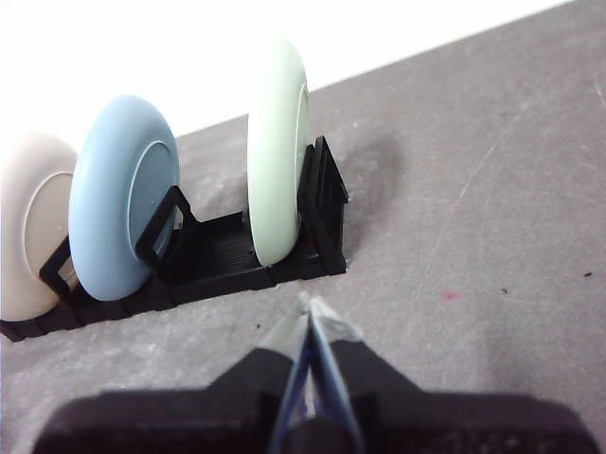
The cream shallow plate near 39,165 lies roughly 39 centimetres from the fingertips.
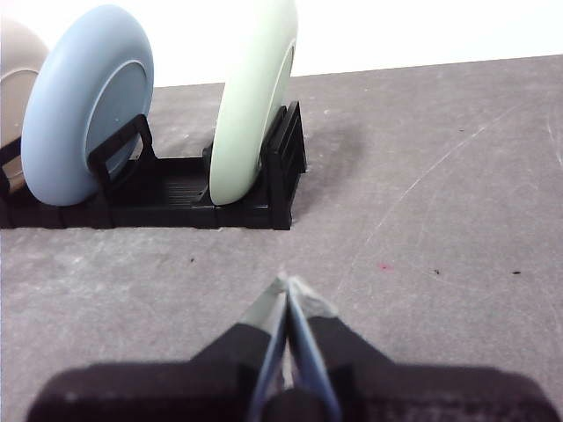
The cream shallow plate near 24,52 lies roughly 41 centimetres from the fingertips.
